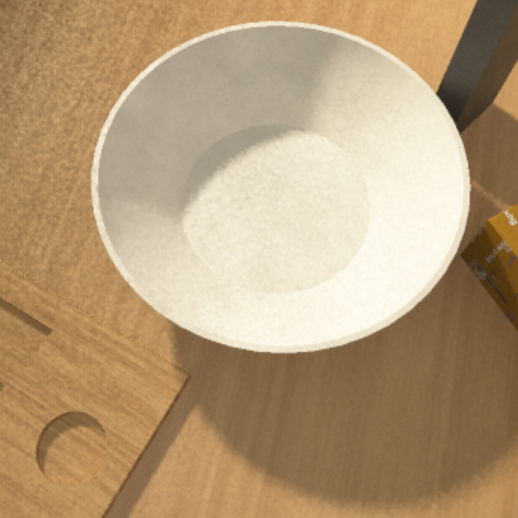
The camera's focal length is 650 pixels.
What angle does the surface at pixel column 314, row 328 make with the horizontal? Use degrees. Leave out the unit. 48
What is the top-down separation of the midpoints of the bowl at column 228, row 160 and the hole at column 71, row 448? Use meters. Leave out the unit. 0.186
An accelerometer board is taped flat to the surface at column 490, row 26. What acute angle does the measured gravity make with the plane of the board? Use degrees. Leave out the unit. 0
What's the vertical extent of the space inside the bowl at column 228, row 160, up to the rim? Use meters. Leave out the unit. 0.045
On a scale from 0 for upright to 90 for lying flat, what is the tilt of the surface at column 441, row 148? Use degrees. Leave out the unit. 37
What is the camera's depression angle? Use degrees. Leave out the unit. 68
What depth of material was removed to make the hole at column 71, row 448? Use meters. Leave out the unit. 0.006
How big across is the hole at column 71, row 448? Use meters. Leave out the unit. 0.039
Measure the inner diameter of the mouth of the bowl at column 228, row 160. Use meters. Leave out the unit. 0.204
